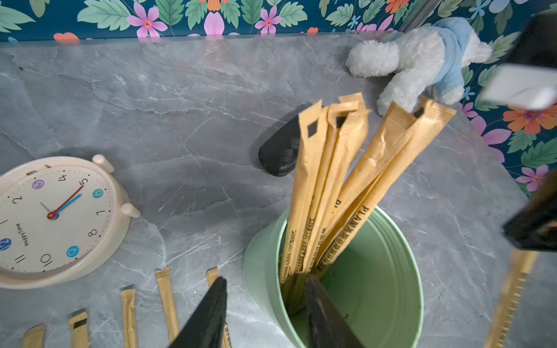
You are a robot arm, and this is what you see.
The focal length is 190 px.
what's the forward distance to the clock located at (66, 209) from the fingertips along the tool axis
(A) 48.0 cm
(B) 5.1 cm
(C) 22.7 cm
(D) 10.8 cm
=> D
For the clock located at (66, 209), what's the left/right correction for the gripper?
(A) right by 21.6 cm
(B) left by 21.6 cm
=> B
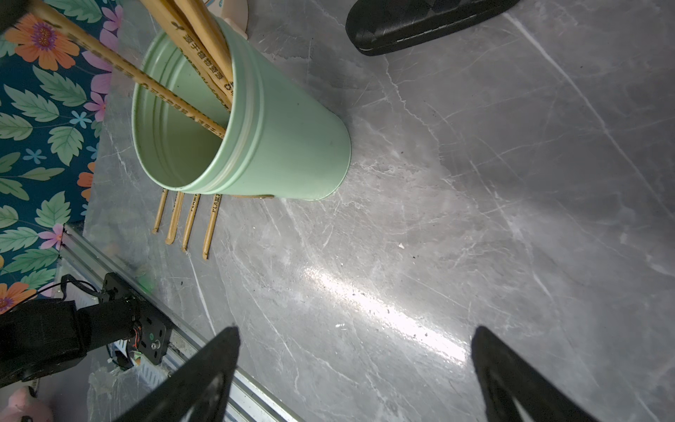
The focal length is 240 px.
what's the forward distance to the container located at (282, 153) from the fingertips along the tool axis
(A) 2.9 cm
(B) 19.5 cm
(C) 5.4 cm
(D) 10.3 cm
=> D
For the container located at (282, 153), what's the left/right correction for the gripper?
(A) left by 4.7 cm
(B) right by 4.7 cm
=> A
